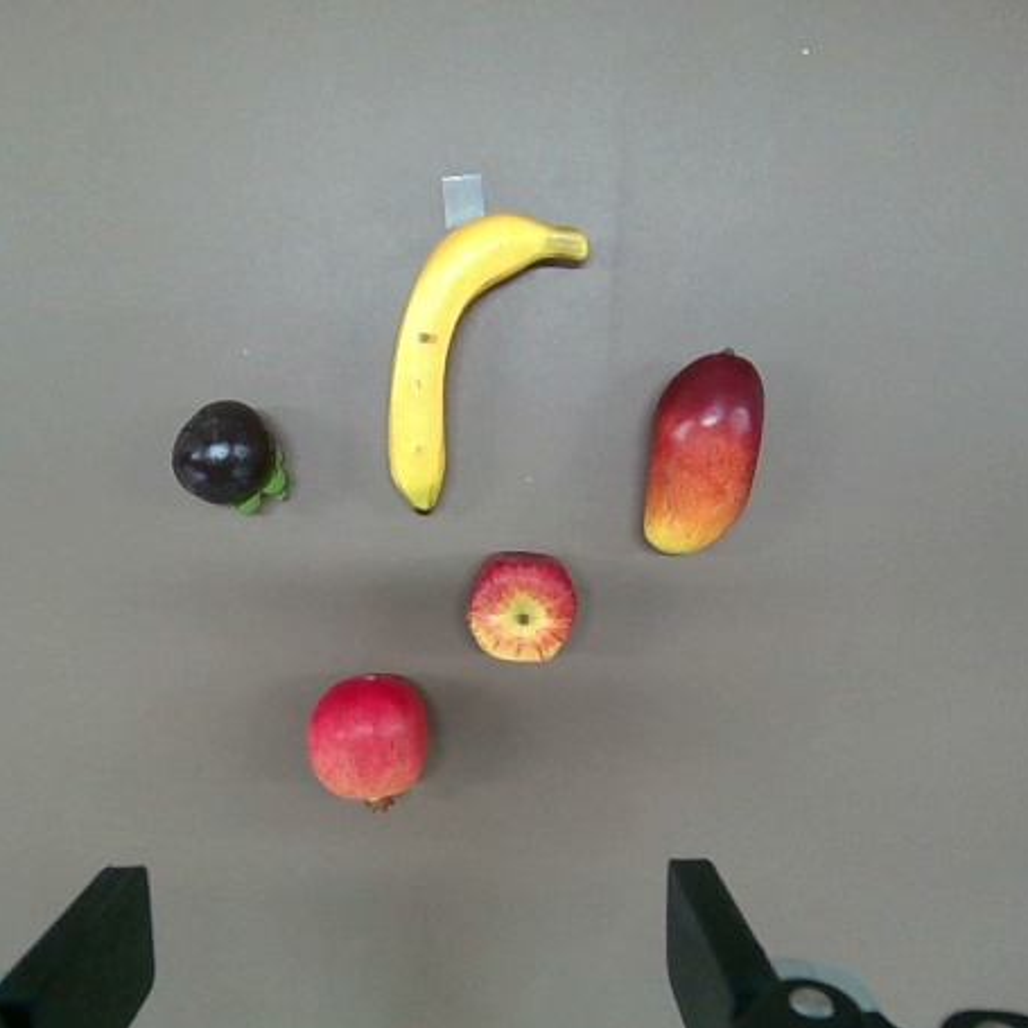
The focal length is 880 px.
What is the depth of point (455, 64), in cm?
51.1
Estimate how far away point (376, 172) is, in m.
0.52
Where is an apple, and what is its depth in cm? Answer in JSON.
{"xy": [520, 604], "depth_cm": 51.5}
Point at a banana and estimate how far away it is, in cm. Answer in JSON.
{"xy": [480, 254], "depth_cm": 50.0}
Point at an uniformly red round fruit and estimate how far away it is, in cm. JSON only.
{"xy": [369, 721], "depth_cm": 52.9}
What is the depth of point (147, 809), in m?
0.61
